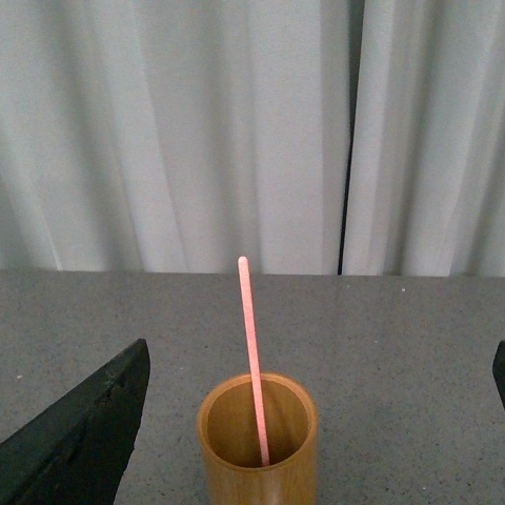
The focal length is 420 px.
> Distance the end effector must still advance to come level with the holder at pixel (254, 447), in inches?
I'd say 5.4 inches.
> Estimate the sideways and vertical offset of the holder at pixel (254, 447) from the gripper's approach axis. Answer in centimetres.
Shift 2.8 centimetres left and 22.7 centimetres down.
